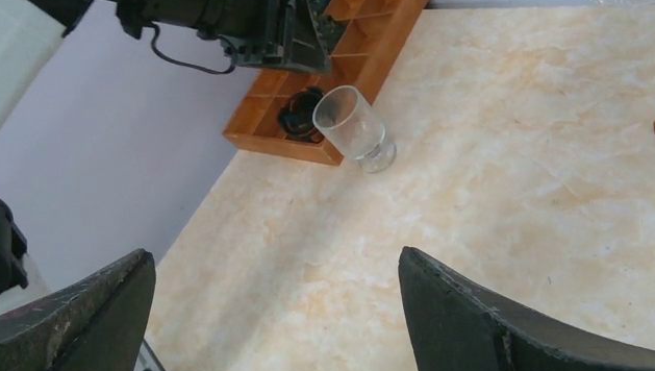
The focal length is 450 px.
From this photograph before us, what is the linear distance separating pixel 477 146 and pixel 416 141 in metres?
0.086

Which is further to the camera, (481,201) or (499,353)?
(481,201)

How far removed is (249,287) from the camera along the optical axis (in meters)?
0.643

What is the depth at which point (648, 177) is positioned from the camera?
44.1cm

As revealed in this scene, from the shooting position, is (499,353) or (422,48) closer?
(499,353)

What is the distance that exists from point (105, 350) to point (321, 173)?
58.8 cm

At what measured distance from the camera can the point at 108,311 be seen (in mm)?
103

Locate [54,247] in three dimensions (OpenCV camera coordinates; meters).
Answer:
(-0.457, 0.103, 0.711)

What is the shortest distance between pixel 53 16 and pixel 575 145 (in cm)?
49.6

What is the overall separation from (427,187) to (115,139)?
20.17 inches

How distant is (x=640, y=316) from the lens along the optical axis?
1.268 ft

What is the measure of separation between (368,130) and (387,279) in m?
0.184

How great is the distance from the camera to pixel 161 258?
832 millimetres

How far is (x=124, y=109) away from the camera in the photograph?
2.389ft

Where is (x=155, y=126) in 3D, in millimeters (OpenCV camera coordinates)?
(-303, -103, 771)

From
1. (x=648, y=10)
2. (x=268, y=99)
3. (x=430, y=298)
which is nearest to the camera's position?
(x=430, y=298)

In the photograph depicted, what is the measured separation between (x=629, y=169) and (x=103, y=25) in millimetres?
713

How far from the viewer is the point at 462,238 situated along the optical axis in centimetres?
50.7

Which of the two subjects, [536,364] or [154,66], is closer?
[536,364]

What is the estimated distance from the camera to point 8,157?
63.5 centimetres

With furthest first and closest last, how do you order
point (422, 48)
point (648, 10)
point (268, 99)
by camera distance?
1. point (268, 99)
2. point (422, 48)
3. point (648, 10)

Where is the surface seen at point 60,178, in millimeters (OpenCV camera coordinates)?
(-431, -11, 691)

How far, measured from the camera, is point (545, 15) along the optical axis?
2.010 feet
